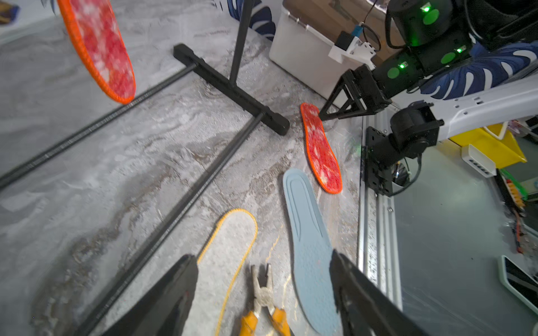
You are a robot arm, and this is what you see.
Q: How far ahead of your fingertips is the light blue insole seen at <308, 241>, counting only the way the gripper faces? Roughly is fine. Spell it out.
A: one hundred sixty-eight millimetres
Q: The light blue insole seen at <308, 241>, relative to the gripper: left side or right side?
A: right
